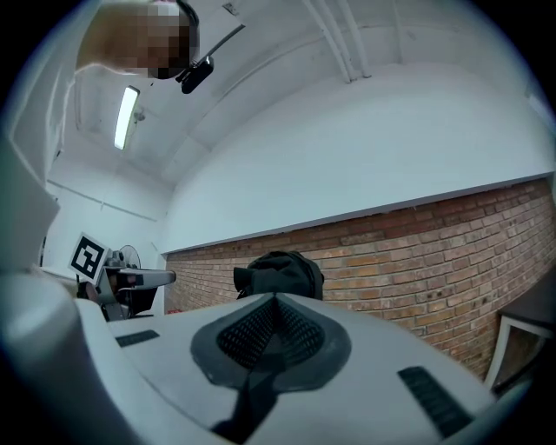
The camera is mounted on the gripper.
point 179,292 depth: 157.3 cm
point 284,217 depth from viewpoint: 78.9 cm
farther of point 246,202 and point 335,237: point 246,202
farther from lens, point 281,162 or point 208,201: point 208,201
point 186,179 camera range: 221.8 cm
